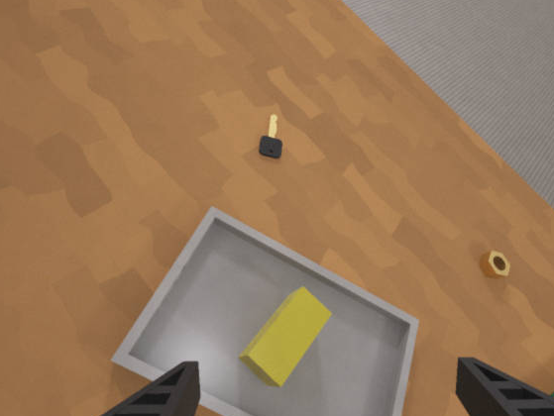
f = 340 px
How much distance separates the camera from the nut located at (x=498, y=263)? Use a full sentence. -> The estimated depth of the nut located at (x=498, y=263) from the camera is 14.2 inches.
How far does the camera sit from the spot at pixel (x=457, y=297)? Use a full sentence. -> The spot at pixel (x=457, y=297) is at a depth of 13.1 inches.
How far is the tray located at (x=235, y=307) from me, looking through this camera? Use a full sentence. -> The tray located at (x=235, y=307) sits 10.4 inches from the camera.
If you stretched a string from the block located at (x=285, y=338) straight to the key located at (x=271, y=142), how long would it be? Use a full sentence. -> The direct distance between the block located at (x=285, y=338) and the key located at (x=271, y=142) works out to 7.6 inches.
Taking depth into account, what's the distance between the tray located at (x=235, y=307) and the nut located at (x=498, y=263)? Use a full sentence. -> Measured point to point, the tray located at (x=235, y=307) and the nut located at (x=498, y=263) are 11.5 inches apart.
